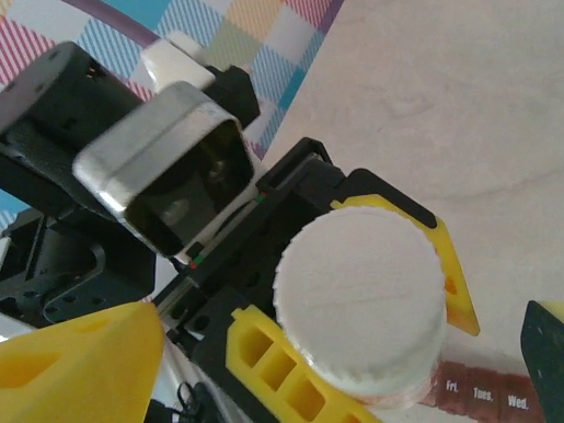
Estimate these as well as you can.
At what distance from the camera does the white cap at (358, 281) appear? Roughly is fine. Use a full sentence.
Relative to the camera, the white cap at (358, 281) sits at a depth of 4 in.

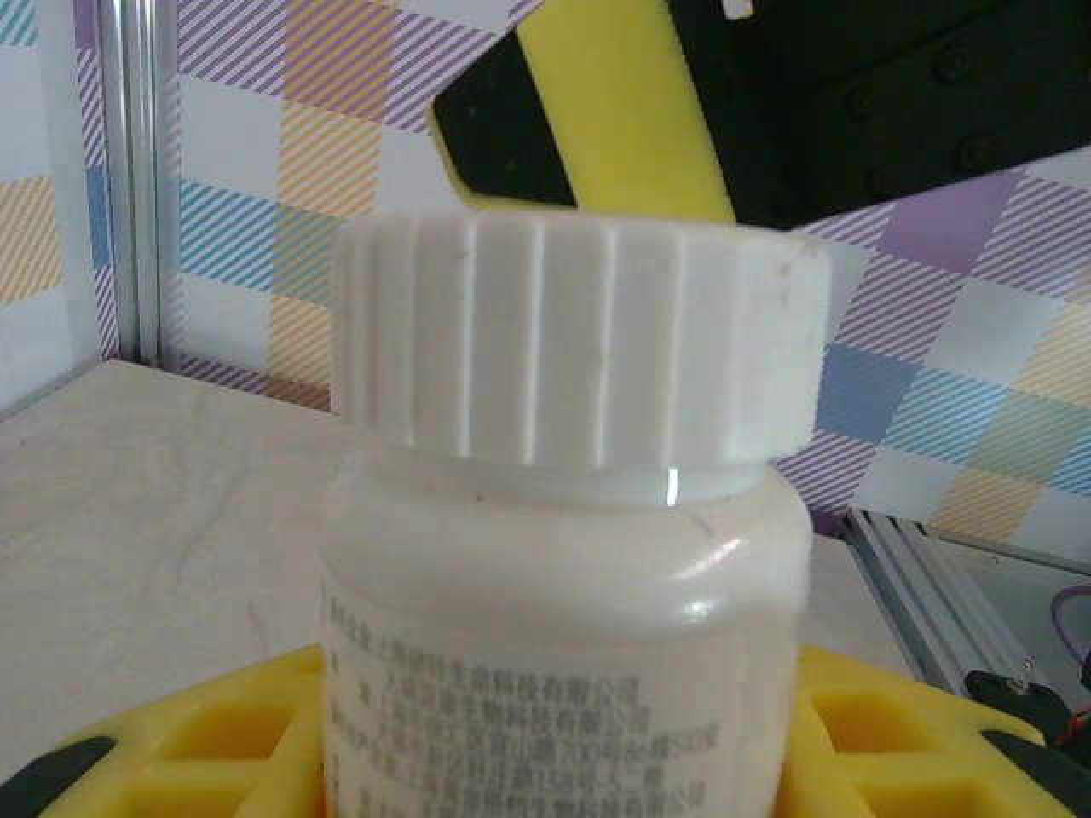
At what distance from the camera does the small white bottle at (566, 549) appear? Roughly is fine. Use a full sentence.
Relative to the camera, the small white bottle at (566, 549) sits at a depth of 2 in.

